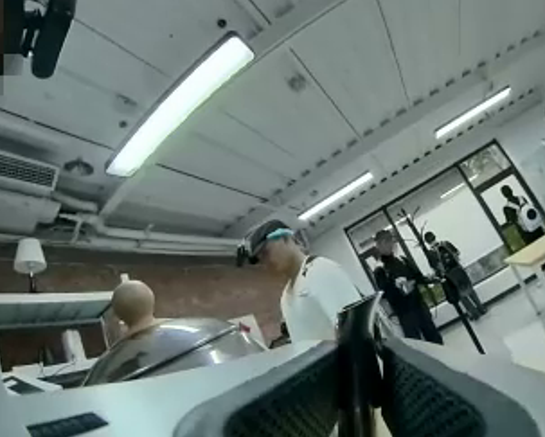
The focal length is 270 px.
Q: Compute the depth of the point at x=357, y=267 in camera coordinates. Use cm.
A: 451.6 centimeters
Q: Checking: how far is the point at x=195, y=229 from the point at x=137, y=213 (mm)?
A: 975 millimeters
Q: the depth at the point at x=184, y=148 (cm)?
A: 249.5 centimeters
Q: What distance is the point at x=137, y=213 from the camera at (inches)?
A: 121.9 inches
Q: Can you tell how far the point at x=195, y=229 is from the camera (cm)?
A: 395.0 centimeters
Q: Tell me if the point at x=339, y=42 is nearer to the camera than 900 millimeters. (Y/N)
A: N
